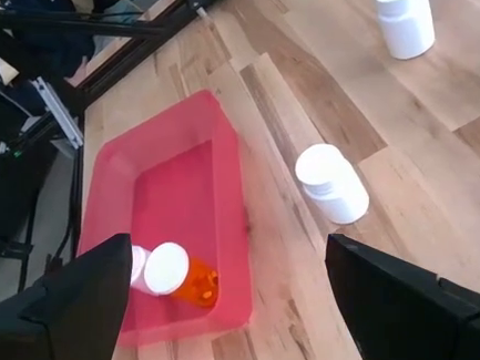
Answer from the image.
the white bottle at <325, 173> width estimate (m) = 0.038
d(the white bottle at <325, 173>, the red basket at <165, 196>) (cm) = 24.4
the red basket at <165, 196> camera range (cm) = 46.4
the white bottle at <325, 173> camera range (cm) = 26.2
